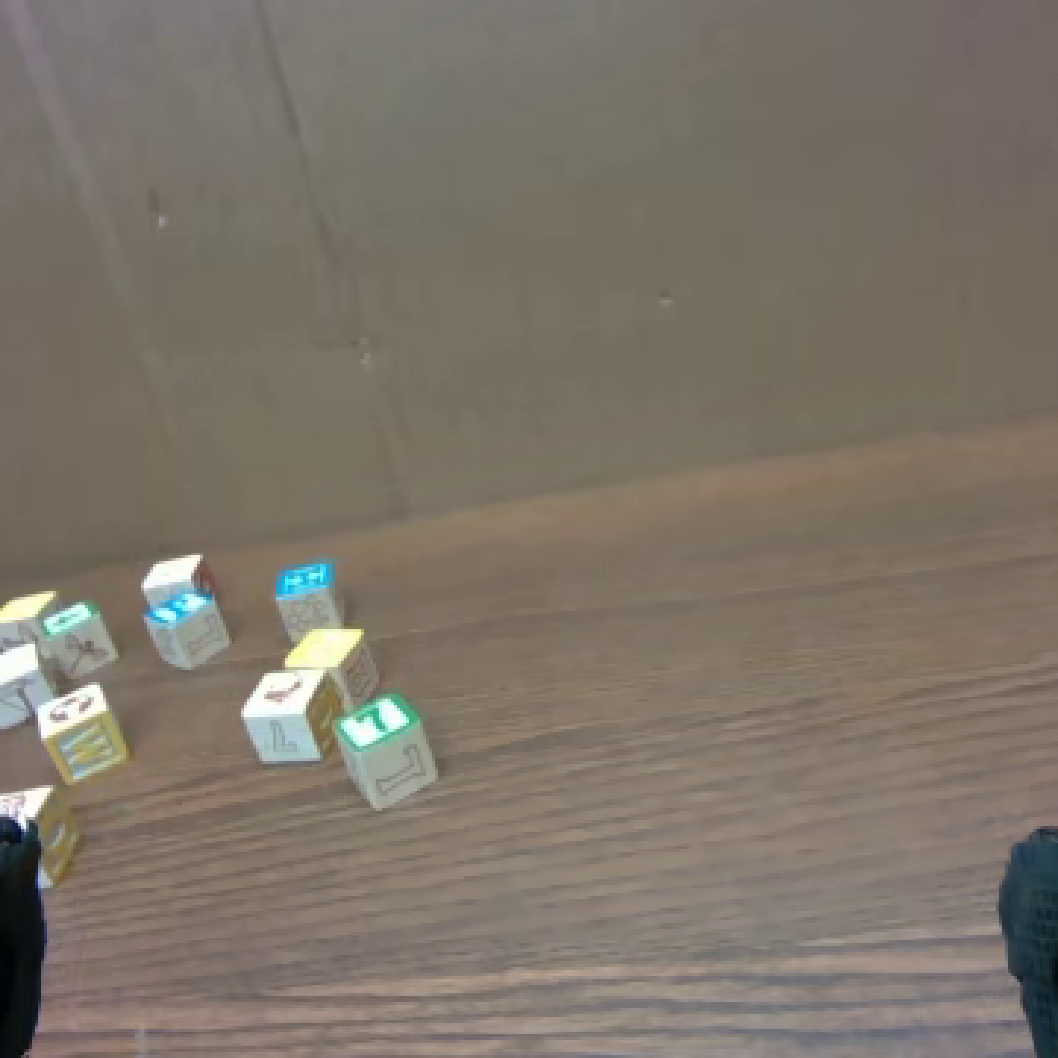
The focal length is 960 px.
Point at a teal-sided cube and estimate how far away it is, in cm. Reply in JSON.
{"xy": [377, 733], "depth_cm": 38.3}
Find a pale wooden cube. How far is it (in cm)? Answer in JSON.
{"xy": [295, 706], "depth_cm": 41.5}
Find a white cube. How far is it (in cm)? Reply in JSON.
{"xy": [13, 674], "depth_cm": 49.7}
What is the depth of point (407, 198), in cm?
56.5
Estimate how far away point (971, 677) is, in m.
0.39
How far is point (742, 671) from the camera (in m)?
0.42
